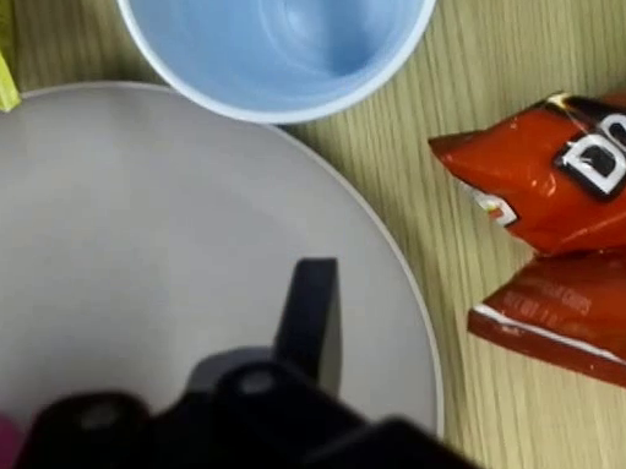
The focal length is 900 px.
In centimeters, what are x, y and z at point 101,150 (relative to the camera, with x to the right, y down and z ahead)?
(-8.6, -3.5, 37.9)

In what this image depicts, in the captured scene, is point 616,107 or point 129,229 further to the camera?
point 129,229

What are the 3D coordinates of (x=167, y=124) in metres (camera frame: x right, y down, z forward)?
(-0.059, -0.045, 0.374)

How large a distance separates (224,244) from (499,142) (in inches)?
5.06

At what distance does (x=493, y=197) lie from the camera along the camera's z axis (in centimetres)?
31.4

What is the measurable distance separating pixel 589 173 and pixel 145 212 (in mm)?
183

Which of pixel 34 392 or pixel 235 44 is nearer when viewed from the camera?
pixel 235 44

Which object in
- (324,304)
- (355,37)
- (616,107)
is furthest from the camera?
(355,37)

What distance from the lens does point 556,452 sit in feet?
1.216

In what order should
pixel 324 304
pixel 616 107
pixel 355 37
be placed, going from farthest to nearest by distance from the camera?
1. pixel 355 37
2. pixel 616 107
3. pixel 324 304

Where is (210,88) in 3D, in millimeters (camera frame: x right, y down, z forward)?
(-30, -43, 265)

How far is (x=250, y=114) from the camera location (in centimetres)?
25.8

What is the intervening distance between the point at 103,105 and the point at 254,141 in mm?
64

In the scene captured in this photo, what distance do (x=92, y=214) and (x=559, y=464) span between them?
0.220 metres

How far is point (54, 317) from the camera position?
390 millimetres

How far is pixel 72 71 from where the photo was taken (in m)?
0.384

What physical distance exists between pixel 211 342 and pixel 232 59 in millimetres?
131

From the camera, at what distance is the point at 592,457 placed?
36.9 centimetres

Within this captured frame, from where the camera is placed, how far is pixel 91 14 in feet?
1.248

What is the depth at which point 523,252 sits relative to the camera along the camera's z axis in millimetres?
363

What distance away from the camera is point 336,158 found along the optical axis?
0.371 meters

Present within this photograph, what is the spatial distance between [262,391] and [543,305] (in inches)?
7.31

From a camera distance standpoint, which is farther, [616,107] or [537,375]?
[537,375]
